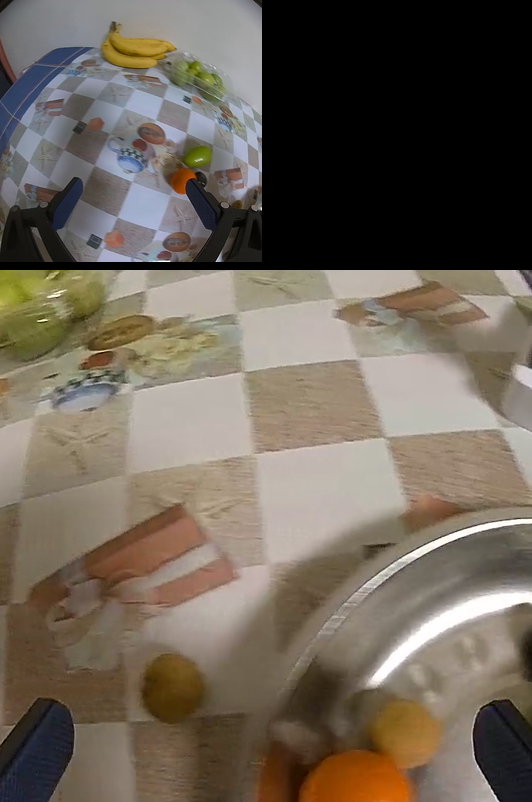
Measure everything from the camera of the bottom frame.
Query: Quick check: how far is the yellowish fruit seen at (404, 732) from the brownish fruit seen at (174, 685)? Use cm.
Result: 8.4 centimetres.
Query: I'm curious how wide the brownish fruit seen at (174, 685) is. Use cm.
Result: 2.5 centimetres.
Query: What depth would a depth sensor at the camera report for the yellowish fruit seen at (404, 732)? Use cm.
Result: 15.3 centimetres.
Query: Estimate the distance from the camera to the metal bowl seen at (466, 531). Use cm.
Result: 16.6 centimetres.
